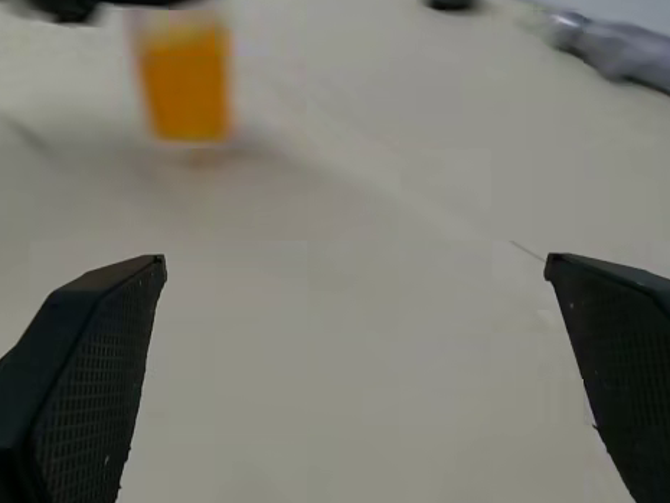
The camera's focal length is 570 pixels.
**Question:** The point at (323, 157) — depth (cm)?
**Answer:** Close to 40.5 cm.

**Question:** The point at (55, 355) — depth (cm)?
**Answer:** Close to 6.4 cm.

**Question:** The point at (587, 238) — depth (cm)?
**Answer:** Close to 35.7 cm.

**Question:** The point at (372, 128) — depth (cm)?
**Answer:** Close to 44.0 cm.

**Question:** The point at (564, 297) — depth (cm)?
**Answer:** Close to 10.2 cm.

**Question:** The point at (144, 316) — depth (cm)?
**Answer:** Close to 9.1 cm.

